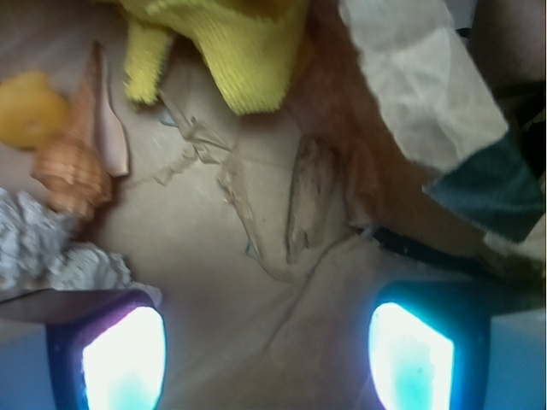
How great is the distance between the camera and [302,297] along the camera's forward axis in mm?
156

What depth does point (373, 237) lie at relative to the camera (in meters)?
0.145

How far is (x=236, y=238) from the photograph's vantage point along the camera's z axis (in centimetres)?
15.0

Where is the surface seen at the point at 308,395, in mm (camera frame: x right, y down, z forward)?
(27, 102, 150)

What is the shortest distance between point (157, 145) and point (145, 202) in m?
0.029

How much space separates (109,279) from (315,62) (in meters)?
0.143

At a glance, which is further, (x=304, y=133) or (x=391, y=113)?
(x=304, y=133)

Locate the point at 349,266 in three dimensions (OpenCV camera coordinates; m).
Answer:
(0.049, 0.032, 0.153)

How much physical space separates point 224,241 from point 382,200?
8.5 cm

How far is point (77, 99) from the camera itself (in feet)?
0.383

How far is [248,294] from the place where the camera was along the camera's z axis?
0.498 ft

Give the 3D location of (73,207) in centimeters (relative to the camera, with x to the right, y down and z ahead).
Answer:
(-7.0, 0.0, 10.2)

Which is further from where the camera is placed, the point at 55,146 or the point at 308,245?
the point at 308,245

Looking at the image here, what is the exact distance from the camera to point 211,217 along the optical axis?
147 mm

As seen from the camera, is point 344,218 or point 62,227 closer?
point 62,227

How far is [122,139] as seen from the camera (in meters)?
0.128

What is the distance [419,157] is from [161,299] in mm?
125

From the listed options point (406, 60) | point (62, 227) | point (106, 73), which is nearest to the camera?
point (406, 60)

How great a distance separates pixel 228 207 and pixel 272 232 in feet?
0.090

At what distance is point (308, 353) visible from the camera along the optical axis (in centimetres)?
15.2

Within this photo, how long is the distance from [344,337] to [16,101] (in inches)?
7.36

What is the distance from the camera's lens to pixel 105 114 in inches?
4.98

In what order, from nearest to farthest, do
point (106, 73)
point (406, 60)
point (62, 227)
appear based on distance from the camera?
point (406, 60)
point (62, 227)
point (106, 73)
